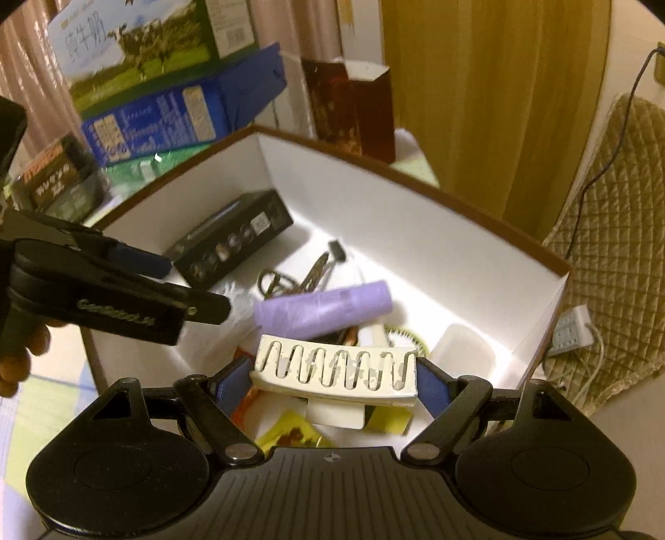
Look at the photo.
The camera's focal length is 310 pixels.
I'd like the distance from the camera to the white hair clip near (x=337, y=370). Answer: 14 centimetres
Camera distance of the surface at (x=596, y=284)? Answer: 48 centimetres
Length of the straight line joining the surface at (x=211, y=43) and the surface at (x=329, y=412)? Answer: 36 centimetres
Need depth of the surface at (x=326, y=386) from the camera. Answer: 13 centimetres
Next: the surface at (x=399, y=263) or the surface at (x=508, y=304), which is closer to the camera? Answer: the surface at (x=508, y=304)
